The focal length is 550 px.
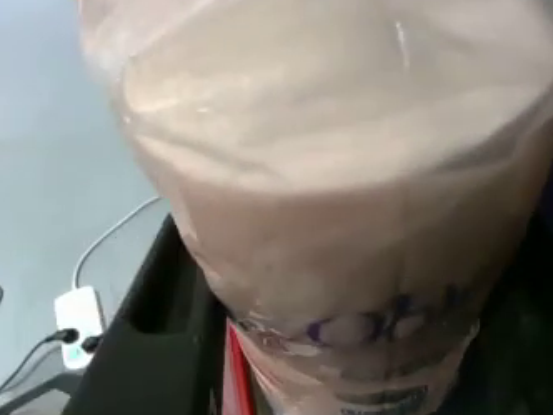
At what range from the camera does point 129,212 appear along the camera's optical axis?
1.381 metres

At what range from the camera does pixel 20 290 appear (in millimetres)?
1332

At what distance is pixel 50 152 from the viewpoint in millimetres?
1533

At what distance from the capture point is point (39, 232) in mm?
1407

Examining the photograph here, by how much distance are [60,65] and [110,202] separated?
1.833 ft

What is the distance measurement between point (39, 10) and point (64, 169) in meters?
0.686

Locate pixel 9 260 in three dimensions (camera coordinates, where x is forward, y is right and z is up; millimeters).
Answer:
(1380, -658, -131)

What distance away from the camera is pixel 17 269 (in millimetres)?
1364

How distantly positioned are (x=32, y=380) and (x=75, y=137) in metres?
0.664

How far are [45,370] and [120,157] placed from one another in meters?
0.564

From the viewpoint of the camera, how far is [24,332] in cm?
127.3

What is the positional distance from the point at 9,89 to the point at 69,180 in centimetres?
44.1

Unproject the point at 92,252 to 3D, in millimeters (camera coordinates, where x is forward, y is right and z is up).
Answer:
(1338, -441, -108)

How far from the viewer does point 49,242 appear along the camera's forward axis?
4.552 feet

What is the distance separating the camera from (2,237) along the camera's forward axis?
1419 millimetres

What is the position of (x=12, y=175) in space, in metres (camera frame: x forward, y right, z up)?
(1.517, -0.717, 0.087)

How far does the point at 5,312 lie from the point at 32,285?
81 millimetres

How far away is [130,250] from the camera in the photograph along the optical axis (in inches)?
52.05
